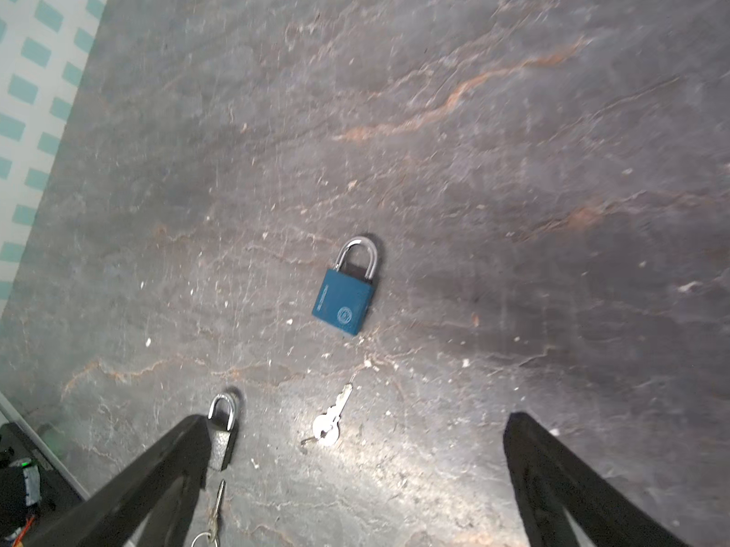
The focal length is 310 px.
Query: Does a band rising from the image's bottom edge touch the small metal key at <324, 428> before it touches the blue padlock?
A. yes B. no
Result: A. yes
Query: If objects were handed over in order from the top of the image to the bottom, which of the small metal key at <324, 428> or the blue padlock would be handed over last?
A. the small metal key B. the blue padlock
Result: A. the small metal key
